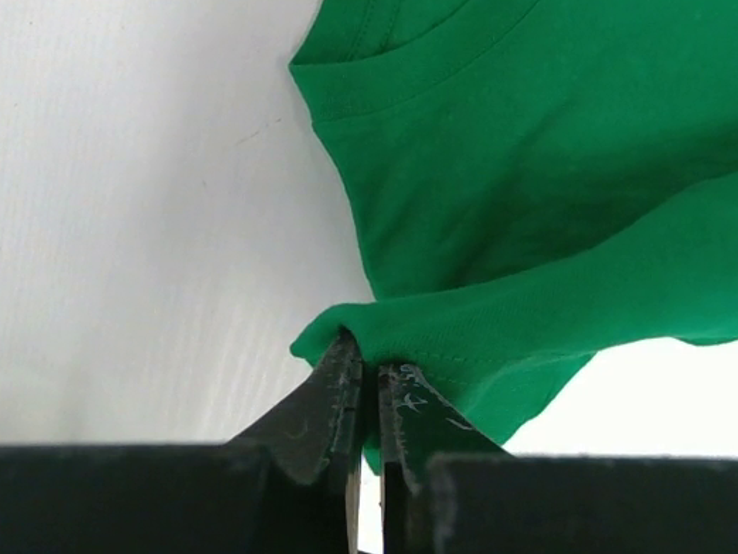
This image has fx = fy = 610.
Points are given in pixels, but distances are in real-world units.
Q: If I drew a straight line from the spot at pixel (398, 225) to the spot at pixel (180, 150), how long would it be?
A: 0.088 meters.
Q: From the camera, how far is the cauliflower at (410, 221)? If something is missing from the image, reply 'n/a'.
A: n/a
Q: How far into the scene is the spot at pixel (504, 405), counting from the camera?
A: 0.225 meters.
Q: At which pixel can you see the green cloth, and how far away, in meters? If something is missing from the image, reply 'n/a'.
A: (568, 193), 0.226 meters
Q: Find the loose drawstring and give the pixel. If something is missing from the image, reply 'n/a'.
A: n/a
